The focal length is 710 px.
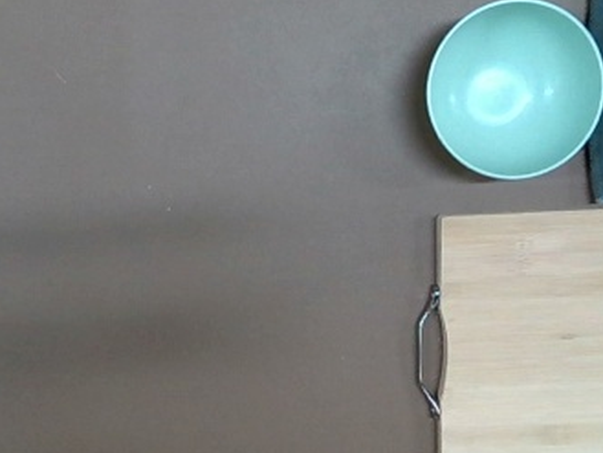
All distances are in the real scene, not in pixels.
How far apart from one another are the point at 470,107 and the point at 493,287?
0.15 m

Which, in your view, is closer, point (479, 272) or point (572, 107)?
point (572, 107)

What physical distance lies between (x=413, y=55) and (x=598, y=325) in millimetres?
274

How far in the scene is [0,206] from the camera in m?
0.59

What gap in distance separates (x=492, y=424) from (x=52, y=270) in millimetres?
401

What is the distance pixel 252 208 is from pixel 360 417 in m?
0.21

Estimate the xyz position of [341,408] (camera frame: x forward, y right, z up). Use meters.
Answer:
(0.624, 0.034, -0.159)

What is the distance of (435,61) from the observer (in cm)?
53.8

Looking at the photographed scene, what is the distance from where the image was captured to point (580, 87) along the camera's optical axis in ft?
1.84

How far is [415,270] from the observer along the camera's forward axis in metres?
0.61

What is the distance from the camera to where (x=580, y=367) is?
2.020 feet

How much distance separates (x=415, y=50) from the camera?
23.04 inches

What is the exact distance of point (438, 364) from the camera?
61.8cm

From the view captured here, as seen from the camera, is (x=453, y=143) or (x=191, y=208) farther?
(x=191, y=208)

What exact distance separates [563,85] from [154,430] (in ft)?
1.46

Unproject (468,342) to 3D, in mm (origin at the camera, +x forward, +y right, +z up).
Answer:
(609, 140, -98)

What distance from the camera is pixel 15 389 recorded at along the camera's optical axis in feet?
2.00

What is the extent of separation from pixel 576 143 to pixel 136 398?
1.369ft

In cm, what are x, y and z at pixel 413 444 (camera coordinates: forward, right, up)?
(63.1, 9.8, -19.2)

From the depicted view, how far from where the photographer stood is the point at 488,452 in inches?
24.54
